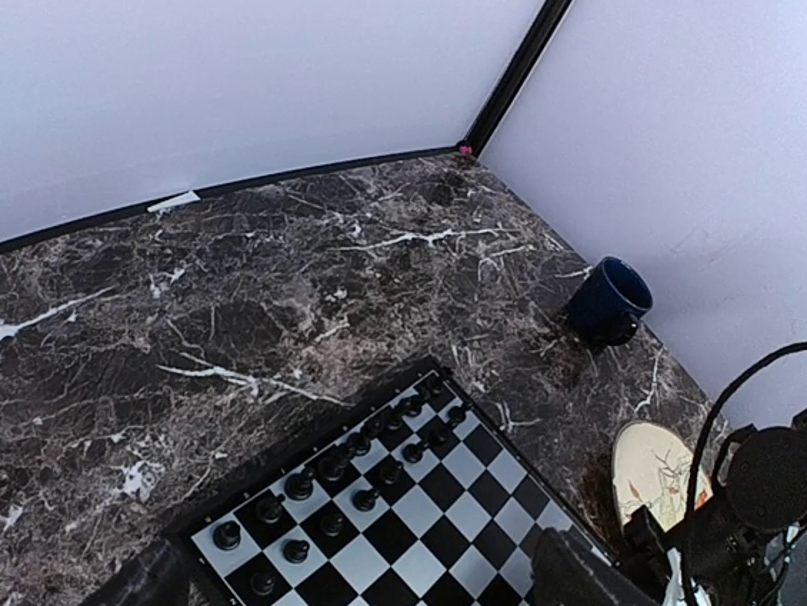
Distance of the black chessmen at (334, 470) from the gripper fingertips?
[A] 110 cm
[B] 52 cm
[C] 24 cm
C
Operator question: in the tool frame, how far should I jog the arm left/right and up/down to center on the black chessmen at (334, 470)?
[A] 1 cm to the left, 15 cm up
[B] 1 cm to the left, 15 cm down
B
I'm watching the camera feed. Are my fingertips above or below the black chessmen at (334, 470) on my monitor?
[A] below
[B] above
A
